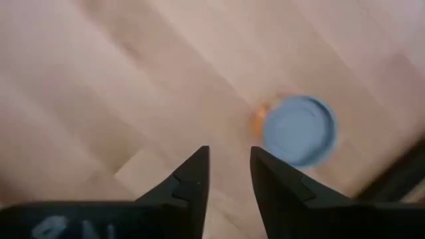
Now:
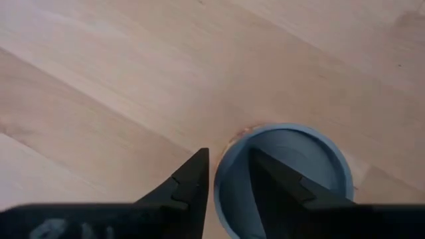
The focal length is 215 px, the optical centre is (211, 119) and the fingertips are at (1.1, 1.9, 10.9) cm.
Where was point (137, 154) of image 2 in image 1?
[215, 99]
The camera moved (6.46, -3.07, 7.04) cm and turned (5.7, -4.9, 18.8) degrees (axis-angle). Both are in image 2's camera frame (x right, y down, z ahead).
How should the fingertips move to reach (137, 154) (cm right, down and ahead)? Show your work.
In image 1: (215, 99)
Lens distortion: small
With the camera's turn undone = (215, 99) rotated by (-5.7, 4.9, -18.8) degrees = (230, 117)
Disparity in x = 230 - 137 = 93 px
Pixels from centre = 230 - 211 = 19 px
Depth = (focal length * move right - pixels from centre * move ahead) / disparity = (215 * 6.46 - 19 * 7.04) / 93 = (1388.9 - 133.76) / 93 = 1255.14 / 93 = 13.5 cm
Right of the camera = (x - centre x) * depth / focal length = (137 - 211) * 13.5 / 215 = -4.6 cm
Down from the camera = (y - centre y) * depth / focal length = (154 - 119) * 13.5 / 215 = 2.2 cm
Offset = (right, down, depth) - fingertips = (-4.6, 2.2, 13.5) - (1.1, 1.9, 10.9) = (-5.7, 0.3, 2.6) cm
Would the fingertips close on that exact spot? no
